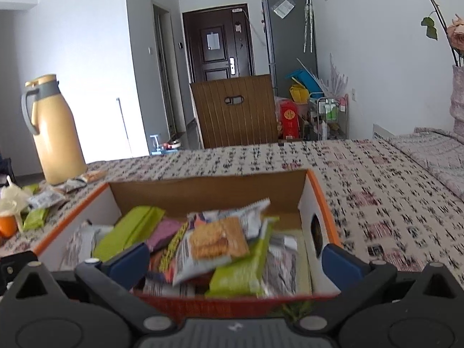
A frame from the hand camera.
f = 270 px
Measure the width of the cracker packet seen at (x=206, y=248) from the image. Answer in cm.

7 cm

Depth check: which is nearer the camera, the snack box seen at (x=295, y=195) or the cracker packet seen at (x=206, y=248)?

The cracker packet

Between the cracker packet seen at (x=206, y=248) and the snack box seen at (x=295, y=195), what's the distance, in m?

0.19 m

